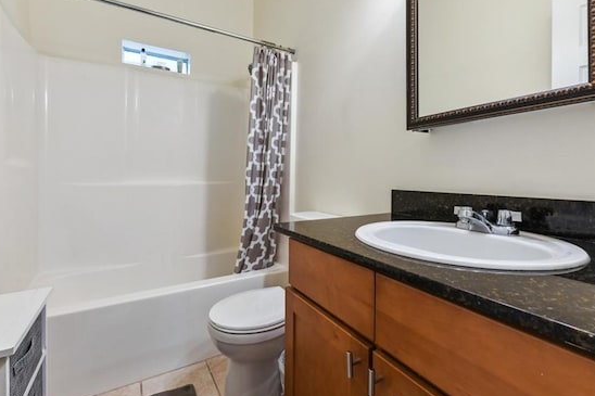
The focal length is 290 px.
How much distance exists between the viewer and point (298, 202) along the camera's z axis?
6.70ft

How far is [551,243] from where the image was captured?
73 cm

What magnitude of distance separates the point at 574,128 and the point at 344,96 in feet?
3.39

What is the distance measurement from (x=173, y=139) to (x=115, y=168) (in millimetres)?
468

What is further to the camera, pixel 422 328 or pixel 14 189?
pixel 14 189

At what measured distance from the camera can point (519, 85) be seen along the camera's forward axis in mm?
892

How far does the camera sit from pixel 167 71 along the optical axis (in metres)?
2.33

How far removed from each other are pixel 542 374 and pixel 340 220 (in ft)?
2.46

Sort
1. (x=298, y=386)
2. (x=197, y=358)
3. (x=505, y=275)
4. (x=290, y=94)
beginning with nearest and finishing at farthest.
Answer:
(x=505, y=275) → (x=298, y=386) → (x=197, y=358) → (x=290, y=94)

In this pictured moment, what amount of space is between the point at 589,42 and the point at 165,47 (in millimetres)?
2584

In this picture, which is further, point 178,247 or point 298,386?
point 178,247

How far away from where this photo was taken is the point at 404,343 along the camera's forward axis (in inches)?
23.4

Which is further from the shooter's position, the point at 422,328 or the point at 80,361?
the point at 80,361

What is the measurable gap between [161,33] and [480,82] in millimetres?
2377

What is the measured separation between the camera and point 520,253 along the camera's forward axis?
30.5 inches

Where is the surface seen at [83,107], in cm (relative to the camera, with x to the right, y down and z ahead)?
(-150, -63, 204)

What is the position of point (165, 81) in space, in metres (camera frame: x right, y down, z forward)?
(-1.04, -0.92, 2.29)

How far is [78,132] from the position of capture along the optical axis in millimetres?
2046

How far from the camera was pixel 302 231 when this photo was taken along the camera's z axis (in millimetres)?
904

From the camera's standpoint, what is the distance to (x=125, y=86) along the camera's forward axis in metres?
2.16

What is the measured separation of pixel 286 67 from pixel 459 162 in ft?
4.45

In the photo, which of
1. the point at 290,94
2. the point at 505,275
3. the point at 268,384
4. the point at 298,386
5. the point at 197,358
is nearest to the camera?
the point at 505,275

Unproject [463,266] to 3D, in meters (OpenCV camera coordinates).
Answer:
(0.32, 0.13, 0.57)
